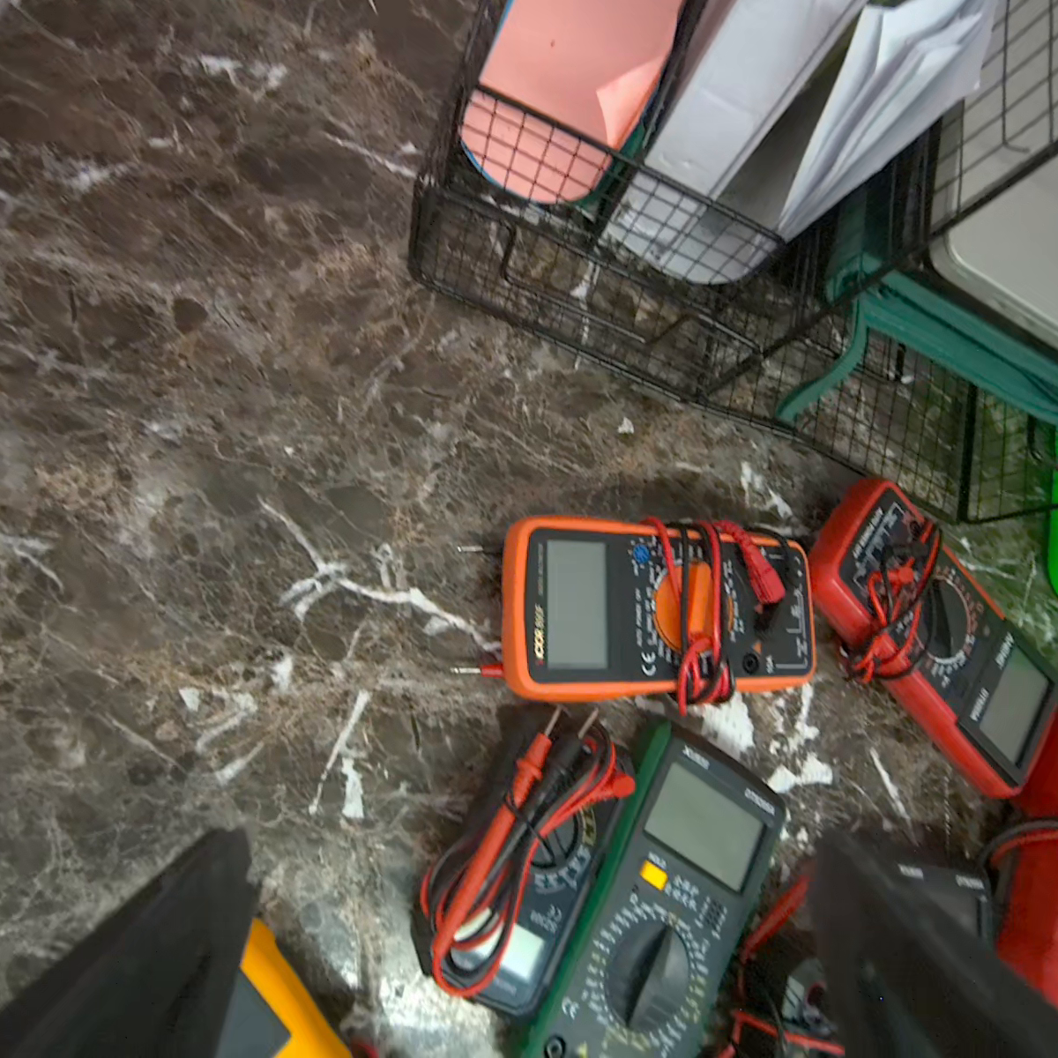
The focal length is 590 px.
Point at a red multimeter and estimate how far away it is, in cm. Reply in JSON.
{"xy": [963, 670], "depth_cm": 35.2}
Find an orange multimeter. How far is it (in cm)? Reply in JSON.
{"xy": [592, 600], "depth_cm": 28.4}
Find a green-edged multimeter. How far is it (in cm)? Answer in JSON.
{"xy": [674, 894], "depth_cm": 28.8}
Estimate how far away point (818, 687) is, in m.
0.36
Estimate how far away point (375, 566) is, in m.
0.30
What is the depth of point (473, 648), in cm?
30.6
